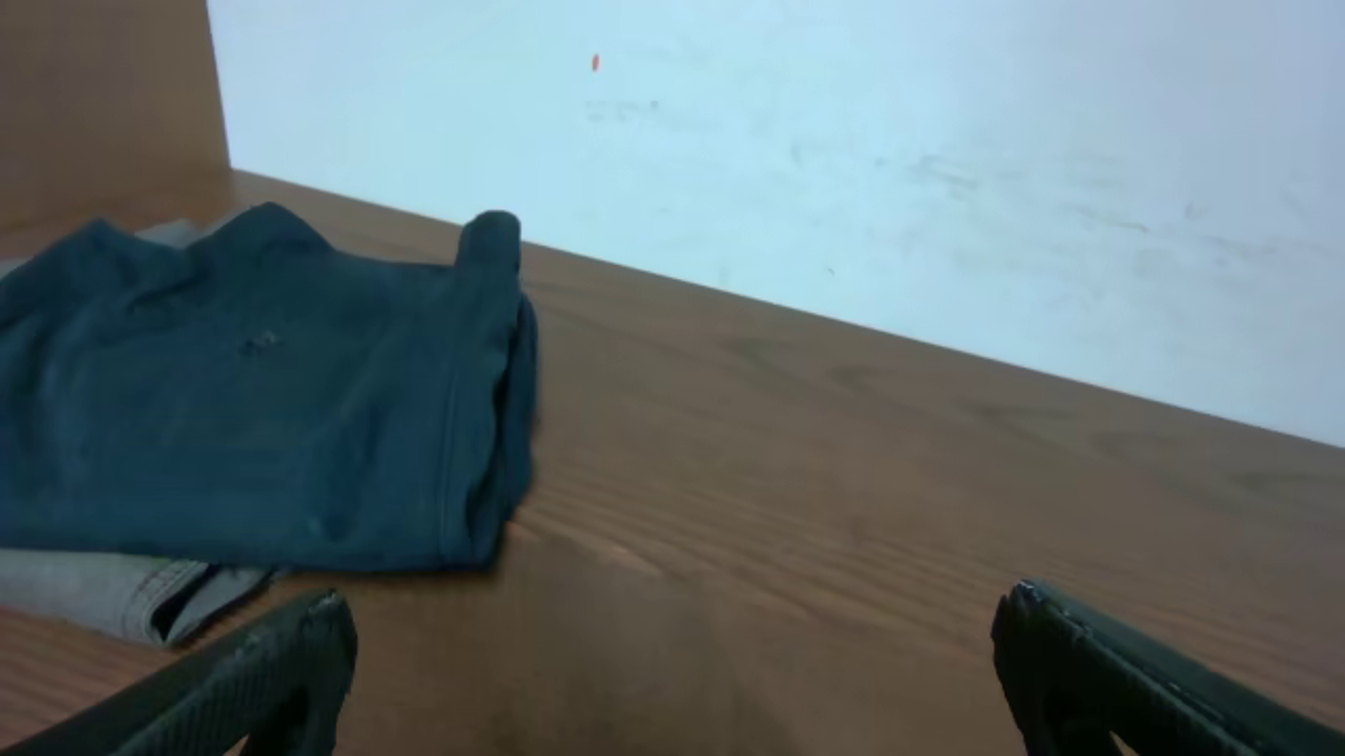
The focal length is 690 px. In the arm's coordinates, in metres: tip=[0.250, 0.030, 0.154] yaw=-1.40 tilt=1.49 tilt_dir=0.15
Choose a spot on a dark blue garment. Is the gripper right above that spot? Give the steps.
Dark blue garment: at (267, 389)
Going straight down, the gripper lands: below the image
Gap right in the image ~ -0.169 m
Gap up in the image ~ 0.205 m
Image right, in the arm's axes = (cos(yaw), sin(yaw)) = (cos(-1.40), sin(-1.40)) = (0.170, -0.985)
Image up, in the arm's axes = (-sin(yaw), cos(yaw)) = (0.985, 0.170)
Move = gap right * image right + gap up * image up = -0.169 * (0.170, -0.985) + 0.205 * (0.985, 0.170) = (0.173, 0.201) m
Goal = tip + move = (0.250, 0.030) + (0.173, 0.201) = (0.423, 0.231) m
Distance to move = sqrt(0.173**2 + 0.201**2) = 0.265 m
Lined up (within 0.02 m)? 0.265 >= 0.02, so no
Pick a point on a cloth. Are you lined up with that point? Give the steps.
Cloth: at (148, 599)
Going straight down, the gripper lands: below the image
Gap right in the image ~ -0.164 m
Gap up in the image ~ 0.105 m
Image right, in the arm's axes = (cos(yaw), sin(yaw)) = (cos(-1.40), sin(-1.40)) = (0.170, -0.985)
Image up, in the arm's axes = (-sin(yaw), cos(yaw)) = (0.985, 0.170)
Move = gap right * image right + gap up * image up = -0.164 * (0.170, -0.985) + 0.105 * (0.985, 0.170) = (0.076, 0.179) m
Goal = tip + move = (0.250, 0.030) + (0.076, 0.179) = (0.326, 0.209) m
Distance to move = sqrt(0.076**2 + 0.179**2) = 0.194 m
Lined up (within 0.02 m)? 0.194 >= 0.02, so no
